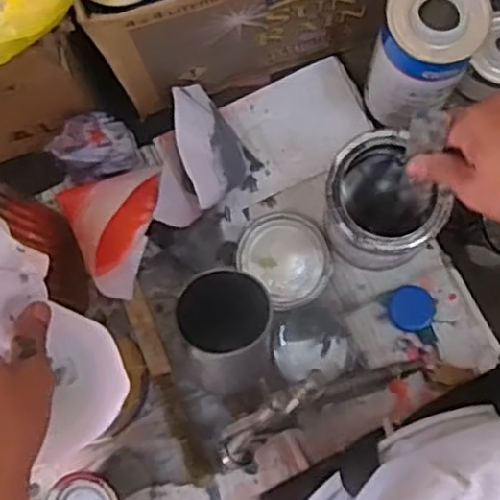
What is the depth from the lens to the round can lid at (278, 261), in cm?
71.4
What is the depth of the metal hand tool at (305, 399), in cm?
64.3
